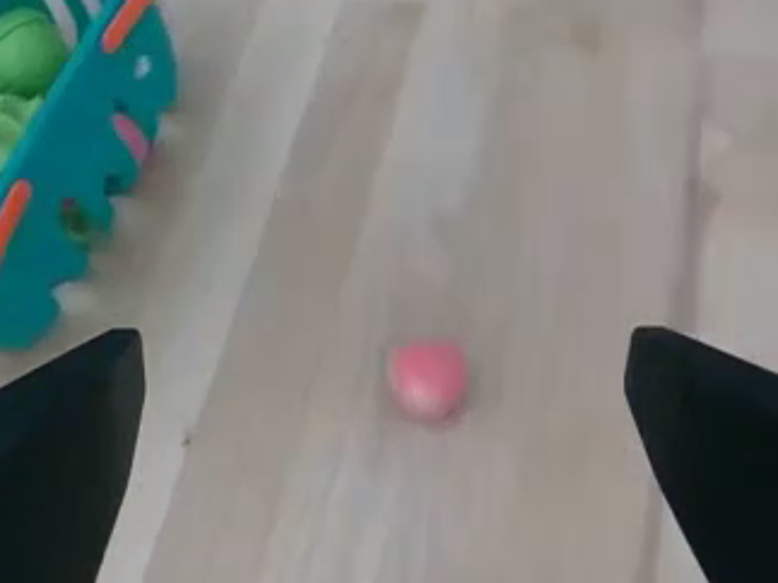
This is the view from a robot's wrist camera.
**Question:** Poking the green ball at (22,54) so it drifts away from the small red ball at (429,384): left or right side, as the camera sees it?
**Answer:** Right

**Question:** If paper is unrolled rightward across the image from beyond both, which of the green ball at (22,54) or the small red ball at (429,384) vanishes under it second?
**Answer:** The small red ball

